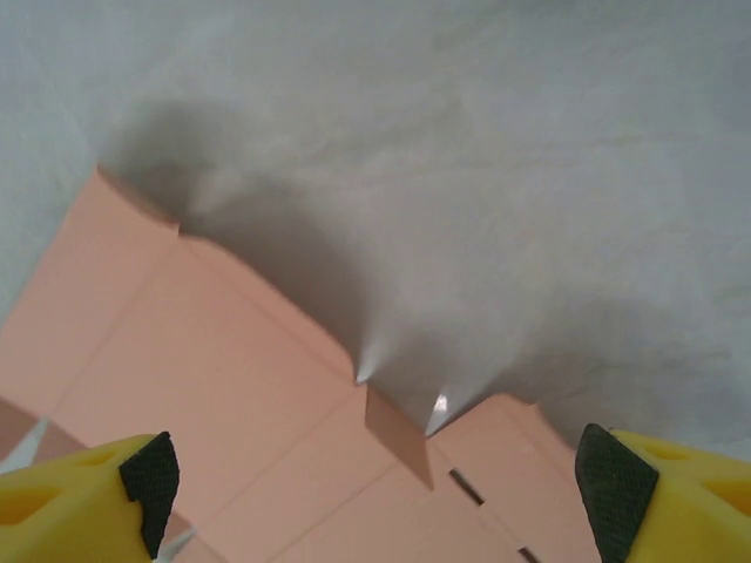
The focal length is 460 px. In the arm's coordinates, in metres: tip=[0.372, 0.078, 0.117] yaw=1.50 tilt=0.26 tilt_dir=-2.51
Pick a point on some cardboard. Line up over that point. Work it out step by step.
Cardboard: pixel (139, 329)
Spot straight below the gripper: (419, 302)
Error right in the picture ≈ -0.139 m
Error up in the picture ≈ -0.021 m
Picture right, in the arm's axes = (cos(yaw), sin(yaw)) = (cos(1.50), sin(1.50)) = (0.071, 0.997)
Picture up, in the arm's axes = (-sin(yaw), cos(yaw)) = (-0.997, 0.071)
Move = error right · picture right + error up · picture up = -0.139 · (0.071, 0.997) + (-0.021) · (-0.997, 0.071) = (0.011, -0.140) m
New position = tip + move = (0.372, 0.078) + (0.011, -0.140) = (0.383, -0.062) m
Distance to move = √(0.011² + (-0.140)²) = 0.140 m
Lined up already (within 0.02 m)? 0.140 ≥ 0.02, so no
